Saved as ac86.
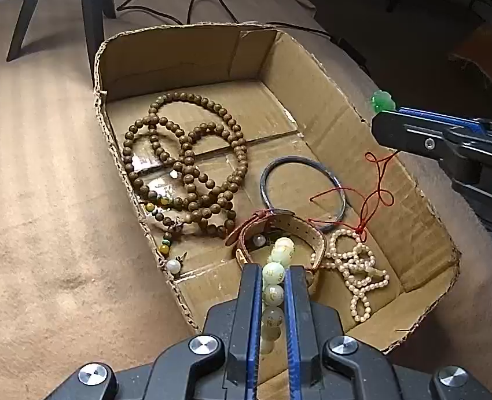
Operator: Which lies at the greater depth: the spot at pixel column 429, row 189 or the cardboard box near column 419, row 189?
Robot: The spot at pixel column 429, row 189.
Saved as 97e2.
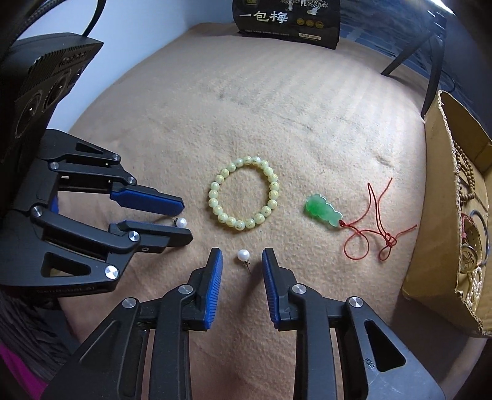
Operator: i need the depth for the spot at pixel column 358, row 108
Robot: 17.4 centimeters.
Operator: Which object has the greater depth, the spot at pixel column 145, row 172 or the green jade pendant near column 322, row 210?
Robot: The spot at pixel column 145, row 172.
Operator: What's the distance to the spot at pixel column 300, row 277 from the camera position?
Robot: 12.0 centimeters.
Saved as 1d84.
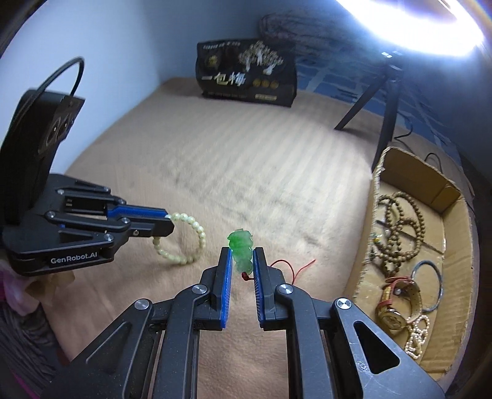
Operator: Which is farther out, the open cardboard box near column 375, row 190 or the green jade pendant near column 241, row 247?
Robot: The open cardboard box.
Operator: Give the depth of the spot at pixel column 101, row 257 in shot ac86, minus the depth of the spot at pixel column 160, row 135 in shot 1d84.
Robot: -13.9 centimeters.
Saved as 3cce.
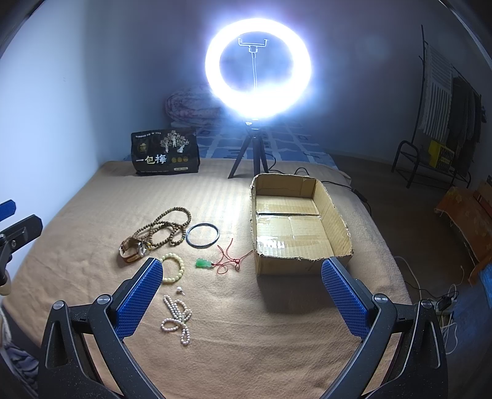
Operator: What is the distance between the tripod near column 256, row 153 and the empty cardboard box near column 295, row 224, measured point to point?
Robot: 21.8 centimeters.
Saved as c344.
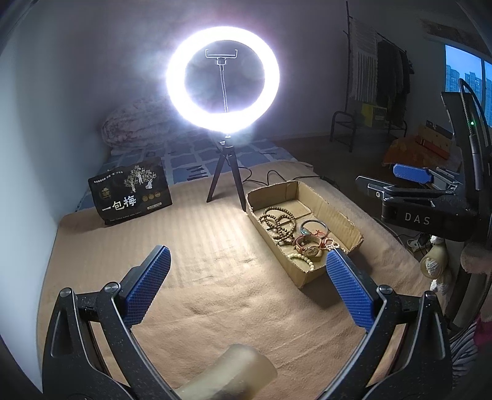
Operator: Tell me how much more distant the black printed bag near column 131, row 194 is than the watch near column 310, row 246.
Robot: 11.4 centimeters.
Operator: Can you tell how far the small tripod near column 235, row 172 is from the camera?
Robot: 49.8 centimeters.
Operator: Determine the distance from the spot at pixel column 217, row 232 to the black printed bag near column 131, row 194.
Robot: 27.3 centimeters.
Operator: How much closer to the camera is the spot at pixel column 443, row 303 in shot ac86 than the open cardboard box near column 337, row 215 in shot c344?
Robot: 14.3 centimeters.
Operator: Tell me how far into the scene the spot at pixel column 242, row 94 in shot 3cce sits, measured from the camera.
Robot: 42.3 centimeters.
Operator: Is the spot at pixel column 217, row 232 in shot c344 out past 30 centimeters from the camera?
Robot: Yes.
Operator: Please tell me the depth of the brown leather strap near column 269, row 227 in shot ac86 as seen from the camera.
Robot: 23.9 centimeters.
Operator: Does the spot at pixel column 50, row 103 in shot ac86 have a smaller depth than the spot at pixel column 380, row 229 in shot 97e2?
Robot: No.
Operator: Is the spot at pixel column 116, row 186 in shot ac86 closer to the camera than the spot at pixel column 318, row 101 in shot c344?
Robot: Yes.
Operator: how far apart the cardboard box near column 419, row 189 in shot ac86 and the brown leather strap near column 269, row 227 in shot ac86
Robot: 10.8 centimeters.
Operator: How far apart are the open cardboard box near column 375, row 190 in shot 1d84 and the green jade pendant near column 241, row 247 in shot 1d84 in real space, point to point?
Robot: 14.1 centimeters.
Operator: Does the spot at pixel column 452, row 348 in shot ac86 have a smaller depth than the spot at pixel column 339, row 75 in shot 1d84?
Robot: Yes.
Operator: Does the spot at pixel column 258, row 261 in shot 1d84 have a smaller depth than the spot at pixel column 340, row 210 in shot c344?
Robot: Yes.
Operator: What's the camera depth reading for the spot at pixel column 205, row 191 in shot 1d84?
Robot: 25.4 centimeters.
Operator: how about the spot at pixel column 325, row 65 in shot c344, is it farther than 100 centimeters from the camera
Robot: Yes.
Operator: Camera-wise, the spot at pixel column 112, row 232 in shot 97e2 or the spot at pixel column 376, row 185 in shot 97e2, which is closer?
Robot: The spot at pixel column 112, row 232 in shot 97e2.
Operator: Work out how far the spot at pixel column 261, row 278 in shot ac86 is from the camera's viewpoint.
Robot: 11.5 centimeters.
